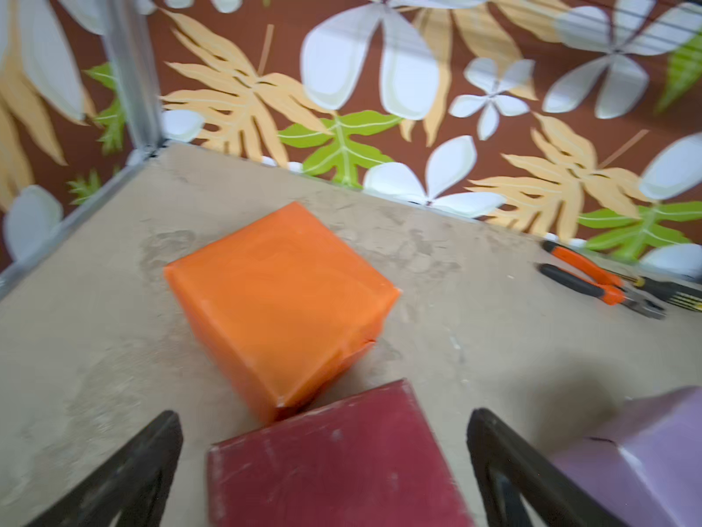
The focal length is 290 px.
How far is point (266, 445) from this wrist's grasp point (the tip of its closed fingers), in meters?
0.086

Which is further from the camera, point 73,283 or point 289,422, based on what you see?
point 73,283

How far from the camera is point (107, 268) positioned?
281 millimetres

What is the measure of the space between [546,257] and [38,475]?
598mm

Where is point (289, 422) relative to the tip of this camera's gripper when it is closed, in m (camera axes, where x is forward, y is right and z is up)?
(0.073, -0.029, -0.036)

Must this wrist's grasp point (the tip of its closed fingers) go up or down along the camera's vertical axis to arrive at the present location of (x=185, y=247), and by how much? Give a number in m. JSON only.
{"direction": "up", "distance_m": 0.067}

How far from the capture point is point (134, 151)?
447mm

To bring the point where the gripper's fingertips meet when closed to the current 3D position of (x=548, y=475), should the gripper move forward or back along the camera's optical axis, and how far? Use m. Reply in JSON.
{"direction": "back", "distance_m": 0.024}

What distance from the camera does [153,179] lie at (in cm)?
37.6

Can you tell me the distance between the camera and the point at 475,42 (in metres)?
0.363

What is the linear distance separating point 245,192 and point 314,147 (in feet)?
0.449

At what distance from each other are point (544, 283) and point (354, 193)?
11.61 inches

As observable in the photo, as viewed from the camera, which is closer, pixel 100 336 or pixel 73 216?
pixel 100 336

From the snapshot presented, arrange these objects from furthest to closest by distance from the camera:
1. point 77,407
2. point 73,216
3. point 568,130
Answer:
point 568,130, point 73,216, point 77,407

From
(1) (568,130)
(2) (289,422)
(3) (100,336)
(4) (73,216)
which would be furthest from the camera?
(1) (568,130)

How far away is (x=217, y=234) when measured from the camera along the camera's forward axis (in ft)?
1.128

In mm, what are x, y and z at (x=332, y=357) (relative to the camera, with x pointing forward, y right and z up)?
(202, -14, -60)

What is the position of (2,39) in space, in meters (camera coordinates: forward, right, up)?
(0.244, -0.323, 0.194)

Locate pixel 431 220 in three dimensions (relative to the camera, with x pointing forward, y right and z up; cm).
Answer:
(46.4, 12.1, 6.2)

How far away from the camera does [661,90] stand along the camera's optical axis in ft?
1.264

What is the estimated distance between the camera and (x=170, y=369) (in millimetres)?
239

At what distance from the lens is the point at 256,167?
0.446 metres

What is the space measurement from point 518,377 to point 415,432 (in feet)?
0.636

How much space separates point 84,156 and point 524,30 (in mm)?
562

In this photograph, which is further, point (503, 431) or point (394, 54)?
point (394, 54)

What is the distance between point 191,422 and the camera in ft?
0.725

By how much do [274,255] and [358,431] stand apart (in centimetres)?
13.7
